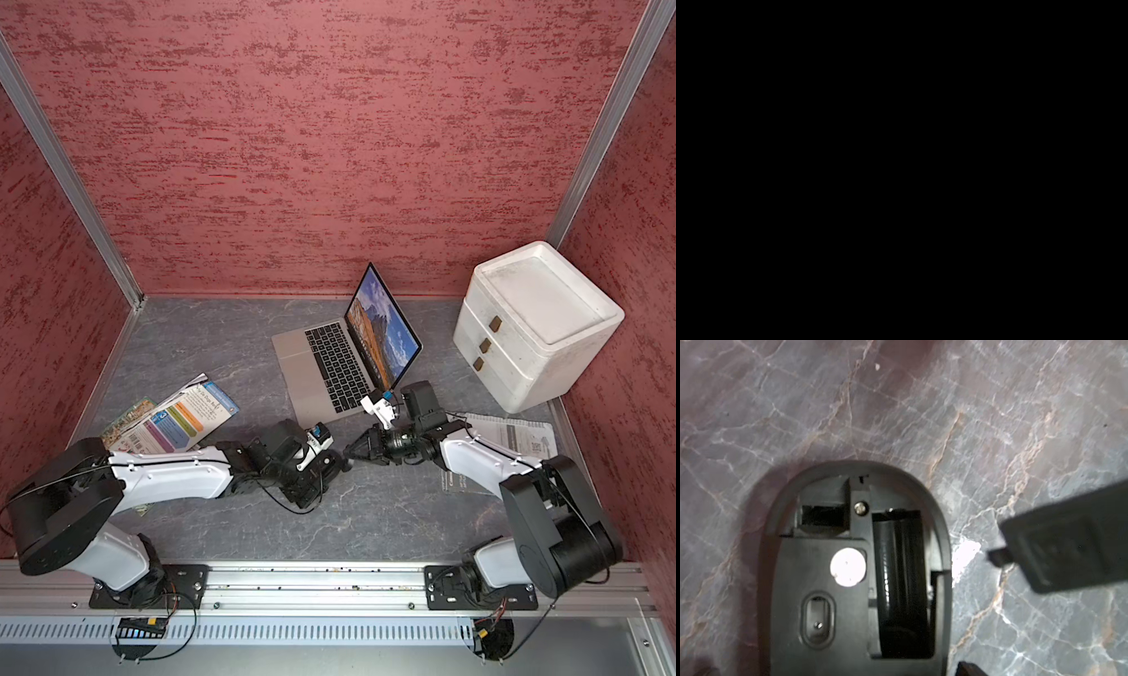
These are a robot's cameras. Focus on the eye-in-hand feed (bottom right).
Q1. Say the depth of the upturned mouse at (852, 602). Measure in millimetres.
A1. It's 75mm away.

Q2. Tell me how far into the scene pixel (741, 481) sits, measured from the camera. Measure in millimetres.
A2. The depth is 95mm.

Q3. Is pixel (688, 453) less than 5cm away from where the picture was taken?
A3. nope

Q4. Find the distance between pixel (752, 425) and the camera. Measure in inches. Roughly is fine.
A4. Its depth is about 4in.

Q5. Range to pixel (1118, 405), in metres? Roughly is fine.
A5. I'd say 0.17m.

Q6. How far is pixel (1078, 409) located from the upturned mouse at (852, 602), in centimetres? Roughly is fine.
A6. Roughly 14cm.

